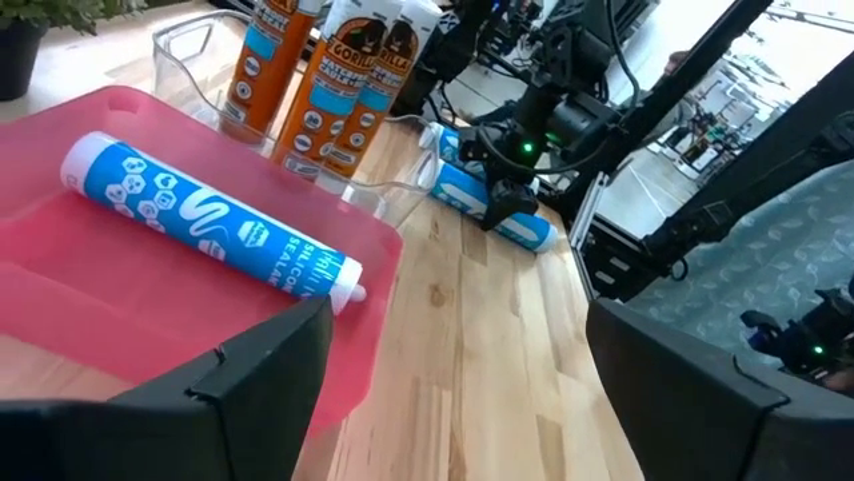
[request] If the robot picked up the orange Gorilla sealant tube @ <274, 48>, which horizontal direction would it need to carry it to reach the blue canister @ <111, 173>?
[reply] Left
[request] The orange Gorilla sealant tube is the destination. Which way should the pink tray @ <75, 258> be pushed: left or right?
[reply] Right
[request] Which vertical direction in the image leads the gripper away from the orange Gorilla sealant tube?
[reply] Down
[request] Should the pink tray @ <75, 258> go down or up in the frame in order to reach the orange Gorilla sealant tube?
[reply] Up
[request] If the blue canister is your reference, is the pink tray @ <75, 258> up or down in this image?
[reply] Down
